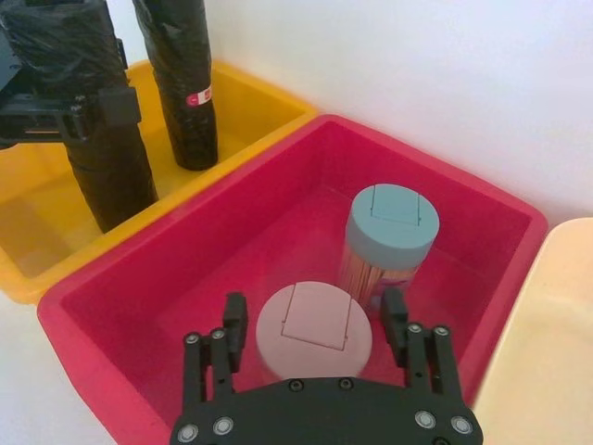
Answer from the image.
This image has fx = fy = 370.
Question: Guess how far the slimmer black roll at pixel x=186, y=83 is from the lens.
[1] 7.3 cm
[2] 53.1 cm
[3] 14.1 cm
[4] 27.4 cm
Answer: 4

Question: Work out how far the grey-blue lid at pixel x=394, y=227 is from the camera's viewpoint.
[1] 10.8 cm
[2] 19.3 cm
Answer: 2

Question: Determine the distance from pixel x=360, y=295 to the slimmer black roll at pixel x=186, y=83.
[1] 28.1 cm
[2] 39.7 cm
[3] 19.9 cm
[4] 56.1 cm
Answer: 3

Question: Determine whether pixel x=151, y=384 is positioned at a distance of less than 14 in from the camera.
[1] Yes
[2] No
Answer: 1

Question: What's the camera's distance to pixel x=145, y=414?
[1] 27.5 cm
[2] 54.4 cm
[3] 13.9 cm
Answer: 3

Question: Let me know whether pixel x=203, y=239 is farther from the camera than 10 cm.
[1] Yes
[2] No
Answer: 1

